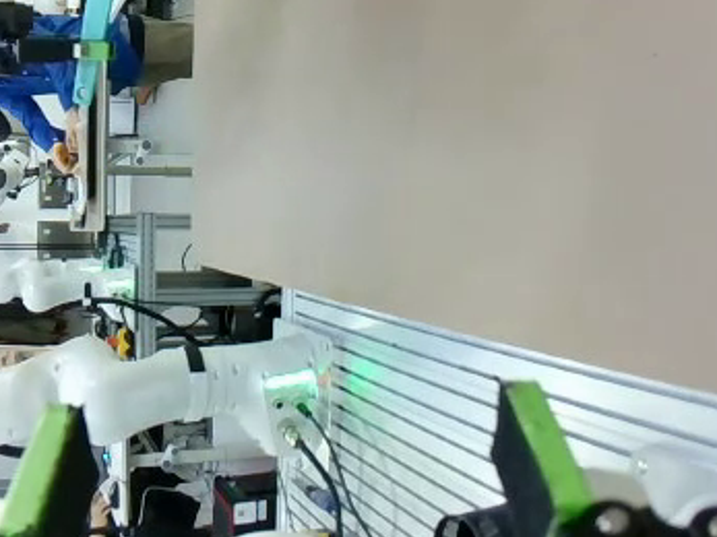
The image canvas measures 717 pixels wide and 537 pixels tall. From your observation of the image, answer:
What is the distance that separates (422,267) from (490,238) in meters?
0.10

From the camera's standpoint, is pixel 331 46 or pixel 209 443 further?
pixel 209 443

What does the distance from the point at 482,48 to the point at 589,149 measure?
0.14 meters

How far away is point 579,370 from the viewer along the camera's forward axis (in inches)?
24.37

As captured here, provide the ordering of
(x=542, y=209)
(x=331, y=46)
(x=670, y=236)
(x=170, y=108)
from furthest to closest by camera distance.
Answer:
(x=170, y=108) → (x=331, y=46) → (x=542, y=209) → (x=670, y=236)

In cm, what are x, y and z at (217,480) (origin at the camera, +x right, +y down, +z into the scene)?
(-47.5, 74.8, 251.3)

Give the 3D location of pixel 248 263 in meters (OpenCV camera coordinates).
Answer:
(-0.151, -0.007, 1.025)

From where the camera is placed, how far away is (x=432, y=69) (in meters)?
0.60

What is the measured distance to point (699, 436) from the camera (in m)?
0.50

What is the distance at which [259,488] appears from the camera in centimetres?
248.8

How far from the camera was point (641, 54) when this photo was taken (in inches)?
15.79

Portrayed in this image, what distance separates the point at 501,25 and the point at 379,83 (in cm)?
18.6

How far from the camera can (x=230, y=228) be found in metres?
1.10

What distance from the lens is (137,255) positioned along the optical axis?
2.51 metres

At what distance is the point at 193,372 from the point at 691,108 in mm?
861

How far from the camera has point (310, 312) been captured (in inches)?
45.98

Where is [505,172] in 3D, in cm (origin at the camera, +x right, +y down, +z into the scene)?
(10.6, -6.7, 52.4)

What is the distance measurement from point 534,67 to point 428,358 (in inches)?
17.86

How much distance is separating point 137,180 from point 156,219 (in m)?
0.82

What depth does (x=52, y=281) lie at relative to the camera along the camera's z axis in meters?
2.40

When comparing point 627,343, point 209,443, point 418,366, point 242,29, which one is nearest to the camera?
point 627,343

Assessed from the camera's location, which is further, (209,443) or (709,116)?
(209,443)

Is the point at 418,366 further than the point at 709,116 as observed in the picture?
Yes
